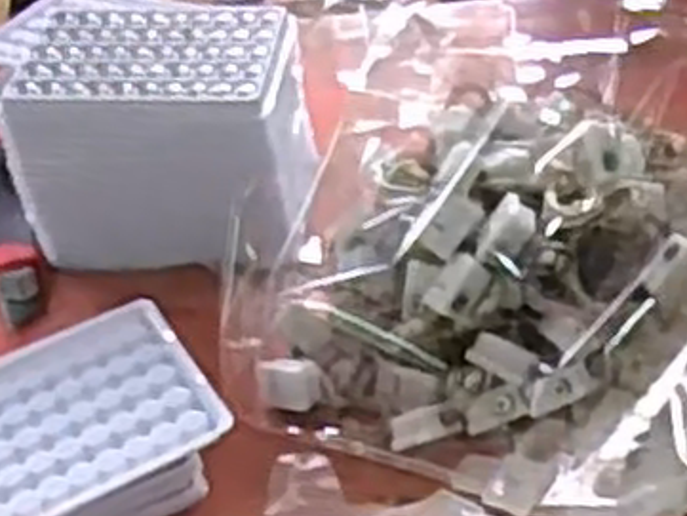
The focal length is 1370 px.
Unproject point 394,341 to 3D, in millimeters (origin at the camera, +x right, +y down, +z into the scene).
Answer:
(21, 35, 569)

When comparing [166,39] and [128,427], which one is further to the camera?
[166,39]

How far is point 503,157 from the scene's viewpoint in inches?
23.30

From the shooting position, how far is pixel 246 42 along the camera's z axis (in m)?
0.660

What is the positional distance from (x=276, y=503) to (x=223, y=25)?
0.281 metres

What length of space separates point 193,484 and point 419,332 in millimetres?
111

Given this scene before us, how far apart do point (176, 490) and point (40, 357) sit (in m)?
0.086

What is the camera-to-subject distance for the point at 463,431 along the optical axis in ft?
1.875

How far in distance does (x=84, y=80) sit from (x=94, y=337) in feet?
0.425

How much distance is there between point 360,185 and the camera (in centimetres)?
60.6

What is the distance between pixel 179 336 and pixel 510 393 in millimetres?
146

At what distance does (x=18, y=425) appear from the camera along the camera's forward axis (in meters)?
0.556

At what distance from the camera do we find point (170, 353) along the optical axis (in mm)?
579

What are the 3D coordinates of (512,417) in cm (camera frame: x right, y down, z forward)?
(7.0, 6.6, 57.0)

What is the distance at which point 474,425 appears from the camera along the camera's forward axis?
57.4 cm

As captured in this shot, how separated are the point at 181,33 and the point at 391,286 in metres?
0.179

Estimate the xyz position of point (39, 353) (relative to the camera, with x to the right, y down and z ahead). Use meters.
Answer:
(-0.130, 0.041, 0.590)

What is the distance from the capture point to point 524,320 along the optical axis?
0.585 metres

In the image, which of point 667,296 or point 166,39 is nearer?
point 667,296

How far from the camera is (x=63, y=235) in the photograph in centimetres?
67.7
